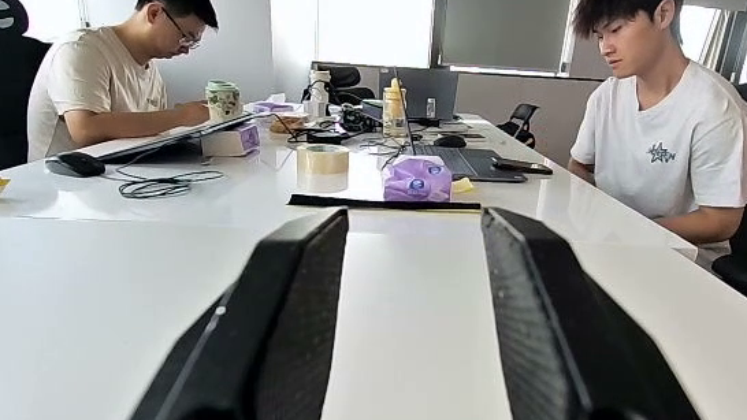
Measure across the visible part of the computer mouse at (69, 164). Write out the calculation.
Real size ≈ 10.6 cm
Edges: (45, 164), (104, 164)
Size in pixels = 104 - 45 = 59 px
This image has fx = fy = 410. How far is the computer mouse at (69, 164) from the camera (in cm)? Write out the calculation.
Distance = focal length · real size / size in pixels = 410 · 10.6 / 59 = 73.7 cm
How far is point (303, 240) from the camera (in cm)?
7.3
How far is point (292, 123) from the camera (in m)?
1.265
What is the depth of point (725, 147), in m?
0.840
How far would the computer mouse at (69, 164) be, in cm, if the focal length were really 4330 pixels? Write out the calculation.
Distance = focal length · real size / size in pixels = 4330 · 10.6 / 59 = 777.9 cm
